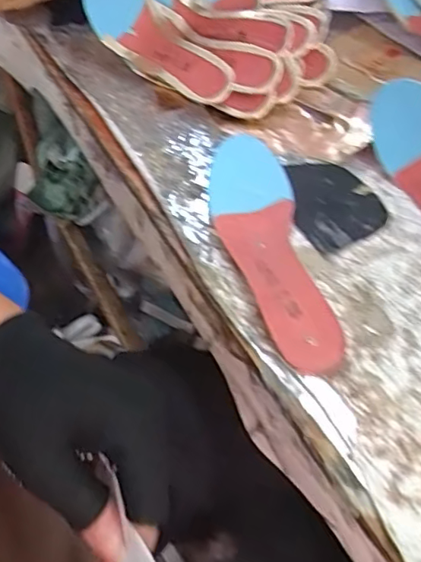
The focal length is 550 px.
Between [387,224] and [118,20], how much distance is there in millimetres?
367

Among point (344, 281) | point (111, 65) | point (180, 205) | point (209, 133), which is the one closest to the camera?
point (344, 281)

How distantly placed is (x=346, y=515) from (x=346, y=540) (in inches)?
0.86

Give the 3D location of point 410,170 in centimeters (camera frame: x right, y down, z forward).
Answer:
(17.2, -9.7, 48.6)

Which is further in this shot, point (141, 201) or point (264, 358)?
point (141, 201)

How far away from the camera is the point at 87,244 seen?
1213 mm

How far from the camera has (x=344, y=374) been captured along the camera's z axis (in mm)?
395

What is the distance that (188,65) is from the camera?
54.8cm

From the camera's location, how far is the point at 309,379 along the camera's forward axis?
393 mm

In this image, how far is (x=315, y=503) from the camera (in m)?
0.435

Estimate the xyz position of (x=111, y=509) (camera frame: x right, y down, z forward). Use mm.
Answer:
(-49, 108, 278)

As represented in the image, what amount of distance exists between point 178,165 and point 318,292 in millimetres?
184

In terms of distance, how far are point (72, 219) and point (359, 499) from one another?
0.964 meters

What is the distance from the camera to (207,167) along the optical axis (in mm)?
513

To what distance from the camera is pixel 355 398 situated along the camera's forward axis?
0.387 m

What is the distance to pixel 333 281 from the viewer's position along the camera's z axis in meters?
0.438

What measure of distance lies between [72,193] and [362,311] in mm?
891

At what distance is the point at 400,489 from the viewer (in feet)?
1.170

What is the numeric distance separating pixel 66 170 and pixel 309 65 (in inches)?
28.60

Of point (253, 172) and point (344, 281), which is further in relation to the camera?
point (253, 172)

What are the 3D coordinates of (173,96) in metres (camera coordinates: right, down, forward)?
(-0.040, -0.199, 0.572)

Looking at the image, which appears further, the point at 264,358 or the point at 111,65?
the point at 111,65

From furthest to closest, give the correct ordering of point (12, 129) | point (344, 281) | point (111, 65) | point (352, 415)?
1. point (12, 129)
2. point (111, 65)
3. point (344, 281)
4. point (352, 415)
